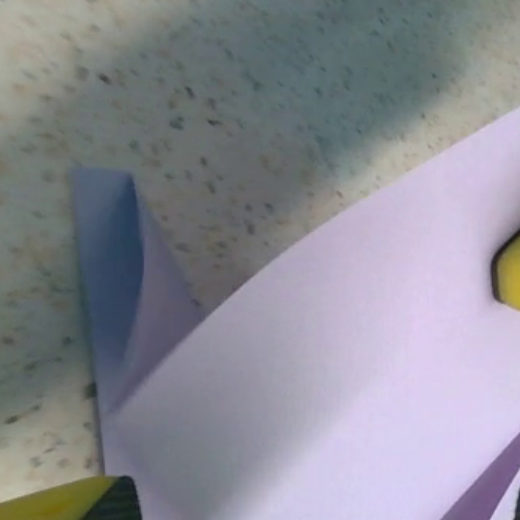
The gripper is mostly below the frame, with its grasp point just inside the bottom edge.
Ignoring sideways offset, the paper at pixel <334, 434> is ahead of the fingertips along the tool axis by 2.8 centimetres.
